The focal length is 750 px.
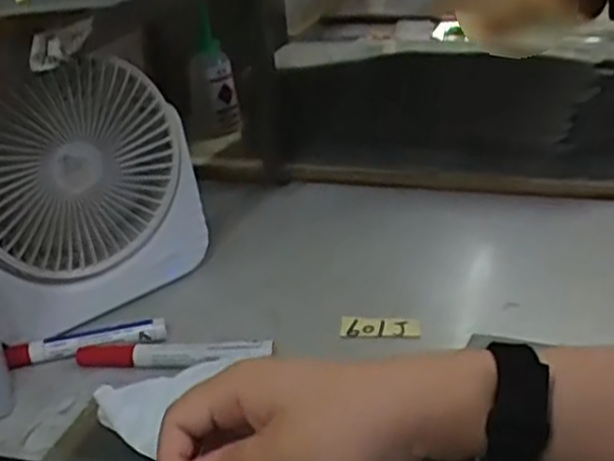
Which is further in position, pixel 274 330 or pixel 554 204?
pixel 554 204

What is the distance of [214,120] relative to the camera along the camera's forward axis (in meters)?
0.98

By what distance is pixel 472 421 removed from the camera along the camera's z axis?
0.36 metres

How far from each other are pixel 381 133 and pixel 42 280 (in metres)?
0.45

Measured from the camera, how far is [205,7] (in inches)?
32.81

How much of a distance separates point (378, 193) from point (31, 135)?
37.2 centimetres

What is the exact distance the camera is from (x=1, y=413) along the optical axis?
1.629 ft

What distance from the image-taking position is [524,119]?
31.98 inches

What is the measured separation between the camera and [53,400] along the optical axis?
1.647ft

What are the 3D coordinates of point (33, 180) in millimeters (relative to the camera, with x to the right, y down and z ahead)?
(-198, -36, 537)

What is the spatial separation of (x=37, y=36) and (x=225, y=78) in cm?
54.3

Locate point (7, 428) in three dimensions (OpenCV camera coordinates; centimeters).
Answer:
(-19.7, 13.0, 48.4)

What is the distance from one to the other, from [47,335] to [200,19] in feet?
1.43

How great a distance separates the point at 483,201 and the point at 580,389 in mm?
397

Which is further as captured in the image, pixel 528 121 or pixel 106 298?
pixel 528 121

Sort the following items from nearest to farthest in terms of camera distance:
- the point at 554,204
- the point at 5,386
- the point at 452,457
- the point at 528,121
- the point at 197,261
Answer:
the point at 452,457
the point at 5,386
the point at 197,261
the point at 554,204
the point at 528,121

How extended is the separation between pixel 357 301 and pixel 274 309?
0.07 meters

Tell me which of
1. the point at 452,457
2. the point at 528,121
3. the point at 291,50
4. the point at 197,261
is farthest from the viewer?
the point at 291,50

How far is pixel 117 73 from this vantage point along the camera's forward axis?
535mm

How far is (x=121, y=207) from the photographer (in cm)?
58.0

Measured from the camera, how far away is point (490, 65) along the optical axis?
79.5 cm

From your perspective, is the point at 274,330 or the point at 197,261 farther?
the point at 197,261

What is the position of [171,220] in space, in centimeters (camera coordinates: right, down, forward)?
(-11.1, -0.8, 61.1)
